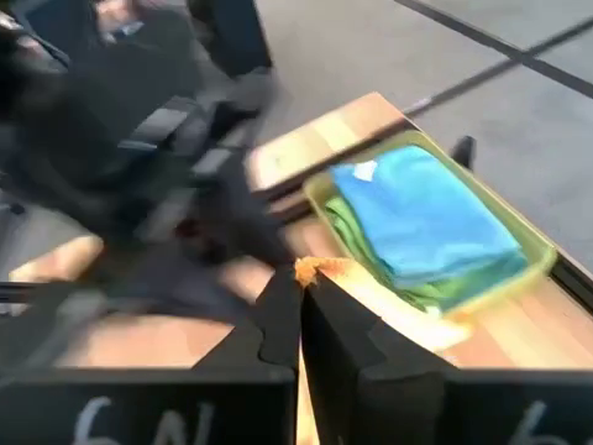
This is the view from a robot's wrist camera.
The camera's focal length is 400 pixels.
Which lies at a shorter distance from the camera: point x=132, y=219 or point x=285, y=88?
point x=132, y=219

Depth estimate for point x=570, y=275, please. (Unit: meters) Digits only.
0.471

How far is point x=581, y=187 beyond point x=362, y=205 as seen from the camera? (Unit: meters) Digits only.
0.950

